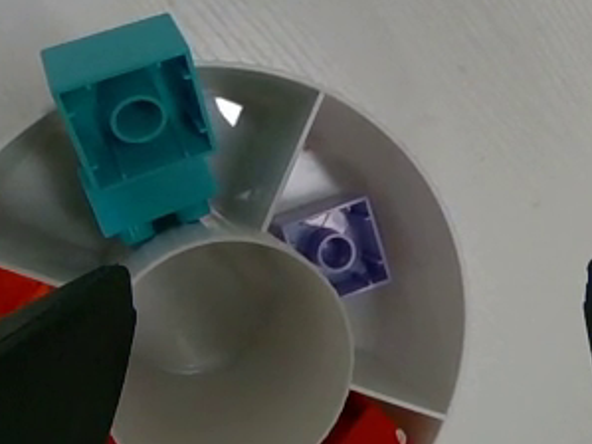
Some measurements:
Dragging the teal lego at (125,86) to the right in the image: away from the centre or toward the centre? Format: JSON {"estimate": "toward the centre"}
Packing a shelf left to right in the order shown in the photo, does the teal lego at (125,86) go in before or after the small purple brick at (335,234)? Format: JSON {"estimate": "before"}
